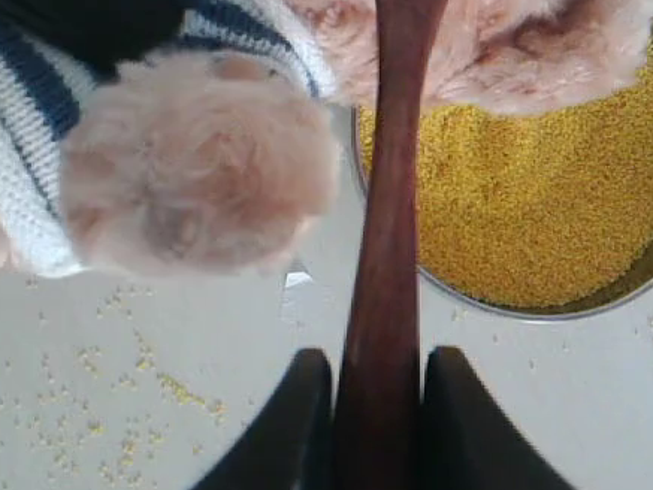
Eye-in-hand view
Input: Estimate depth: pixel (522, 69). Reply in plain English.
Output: It's about 18.4 centimeters away.
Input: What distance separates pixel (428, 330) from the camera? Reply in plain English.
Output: I'd say 31.8 centimeters.
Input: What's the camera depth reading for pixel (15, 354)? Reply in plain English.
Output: Roughly 30.9 centimeters.
